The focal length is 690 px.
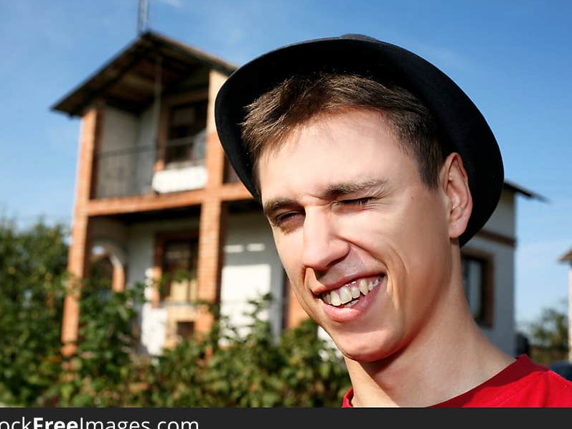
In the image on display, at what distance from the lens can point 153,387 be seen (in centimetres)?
667

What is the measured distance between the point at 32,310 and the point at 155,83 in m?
7.44

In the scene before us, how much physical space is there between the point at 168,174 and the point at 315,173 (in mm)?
13054

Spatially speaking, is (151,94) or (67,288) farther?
(151,94)

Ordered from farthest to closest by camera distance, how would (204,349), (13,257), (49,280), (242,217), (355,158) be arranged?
(13,257) → (242,217) → (49,280) → (204,349) → (355,158)

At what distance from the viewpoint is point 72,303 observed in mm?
13180

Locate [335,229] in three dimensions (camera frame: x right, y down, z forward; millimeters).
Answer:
(79, 25, 1099)

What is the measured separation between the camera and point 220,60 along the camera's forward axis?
12.0m

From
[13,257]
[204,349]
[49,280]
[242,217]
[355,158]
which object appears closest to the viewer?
[355,158]

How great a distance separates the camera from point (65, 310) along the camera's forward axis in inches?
527

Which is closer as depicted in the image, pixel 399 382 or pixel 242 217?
pixel 399 382

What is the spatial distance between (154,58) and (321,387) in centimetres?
864

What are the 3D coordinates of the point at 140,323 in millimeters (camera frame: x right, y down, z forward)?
(-2920, 2194, 13775)

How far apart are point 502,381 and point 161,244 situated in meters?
13.8

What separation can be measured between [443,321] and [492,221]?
45.8 ft

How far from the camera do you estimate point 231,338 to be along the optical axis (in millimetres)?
6932

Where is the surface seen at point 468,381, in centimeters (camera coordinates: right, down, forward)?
(31, 29, 117)

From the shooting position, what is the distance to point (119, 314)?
243 inches

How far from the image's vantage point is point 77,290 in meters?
7.00

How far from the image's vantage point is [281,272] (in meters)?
12.5

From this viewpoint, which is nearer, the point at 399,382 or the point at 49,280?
the point at 399,382

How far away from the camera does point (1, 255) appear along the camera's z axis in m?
19.6

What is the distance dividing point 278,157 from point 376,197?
0.20 metres
